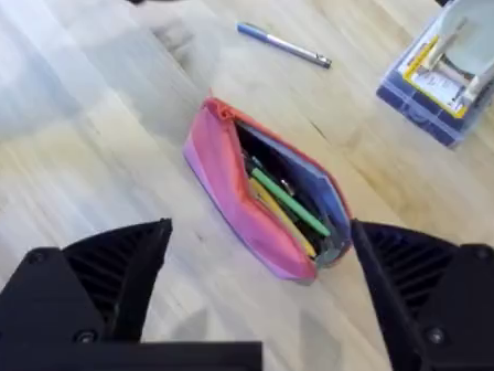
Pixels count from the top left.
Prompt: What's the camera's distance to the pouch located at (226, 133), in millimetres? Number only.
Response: 426

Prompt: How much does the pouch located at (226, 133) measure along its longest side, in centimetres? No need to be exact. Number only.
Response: 23

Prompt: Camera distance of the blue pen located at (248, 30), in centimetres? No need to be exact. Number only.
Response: 57

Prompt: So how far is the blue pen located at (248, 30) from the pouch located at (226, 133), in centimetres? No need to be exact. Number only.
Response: 22

